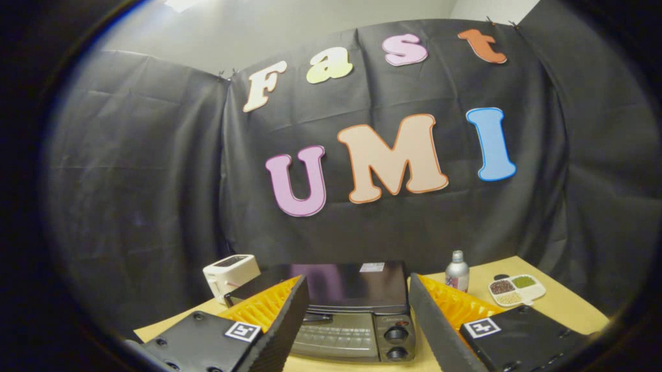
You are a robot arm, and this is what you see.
The range from the camera to point 497,95 is 21.7 inches.
Point 303,159 appears at a camera distance of 33.0 inches.
Between point 236,68 and point 492,269, the one closer to the camera is point 492,269.
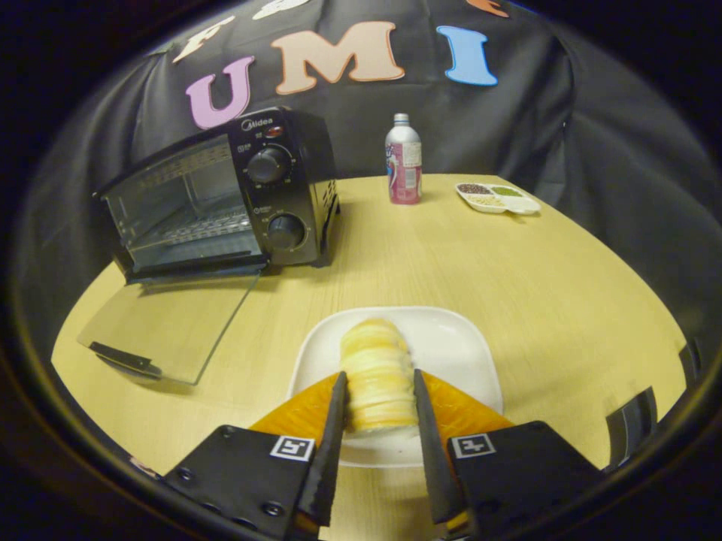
The range from the camera to point 464,420 is 3.1 inches.
Point 371,161 appears at a camera distance of 25.0 inches.
Between point 374,166 and point 591,265, the one closer to the camera is point 591,265.
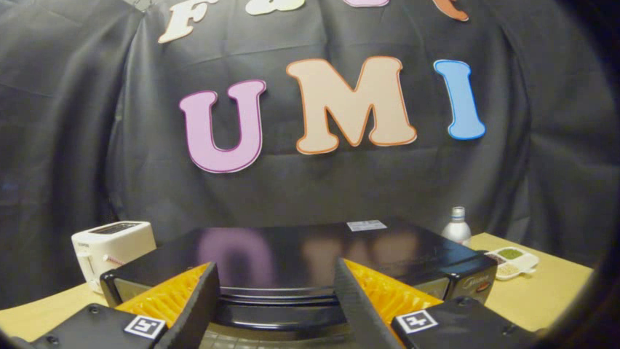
The range from the camera to point 252,331 is 4.5 inches.
Point 249,51 appears at a camera distance of 25.8 inches.
Between point 393,267 and point 404,52, the one closer to the camera is point 393,267.
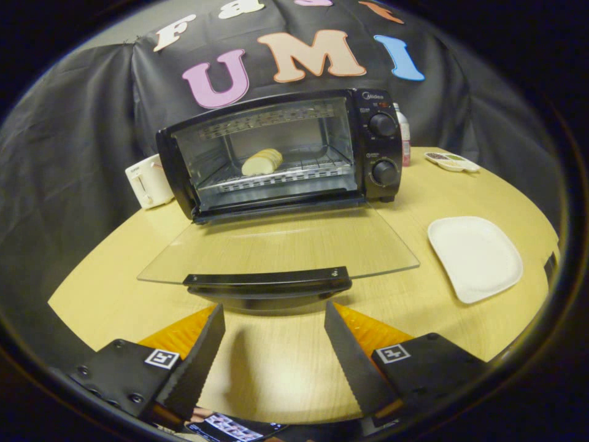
The range from the camera to point 329,352 is 4.9 inches.
Point 178,266 appears at a camera distance of 9.2 inches.
Between point 233,376 and point 341,198, the one closer to the camera is point 233,376.
